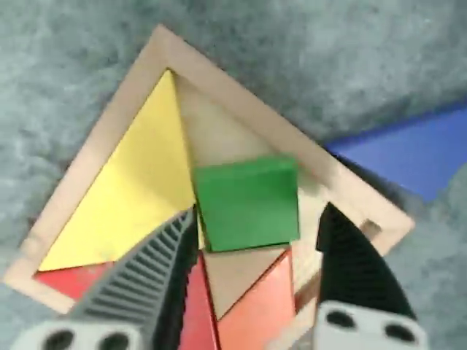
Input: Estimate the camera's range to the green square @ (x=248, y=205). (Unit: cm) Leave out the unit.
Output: 11.7
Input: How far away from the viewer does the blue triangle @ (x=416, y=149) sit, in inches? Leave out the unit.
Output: 4.2
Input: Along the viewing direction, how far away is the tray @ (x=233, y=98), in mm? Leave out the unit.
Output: 103
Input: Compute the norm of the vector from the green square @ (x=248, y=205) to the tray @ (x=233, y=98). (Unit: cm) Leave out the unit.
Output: 3.8
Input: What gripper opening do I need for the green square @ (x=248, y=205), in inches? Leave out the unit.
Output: 1.4
